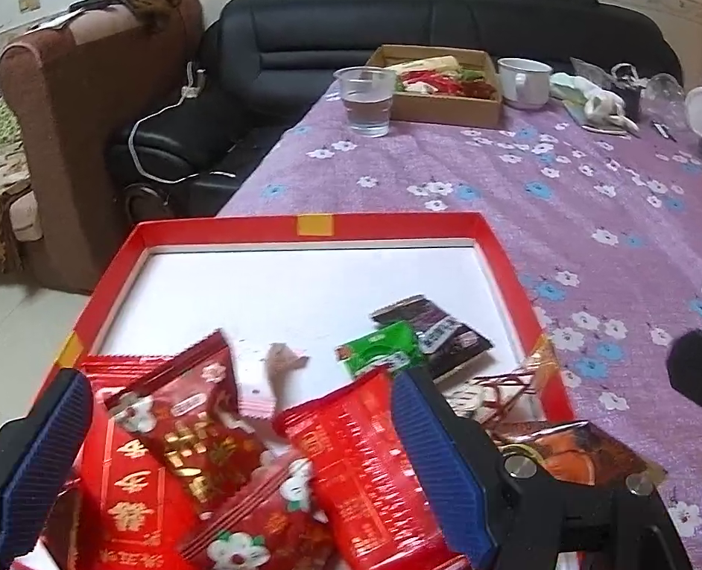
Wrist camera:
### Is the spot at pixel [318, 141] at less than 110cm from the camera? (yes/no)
yes

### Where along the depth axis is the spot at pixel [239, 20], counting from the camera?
Its depth is about 151.6cm.

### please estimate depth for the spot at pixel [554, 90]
Depth: 67.2cm.

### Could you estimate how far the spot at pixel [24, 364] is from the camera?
Roughly 119.1cm from the viewpoint.

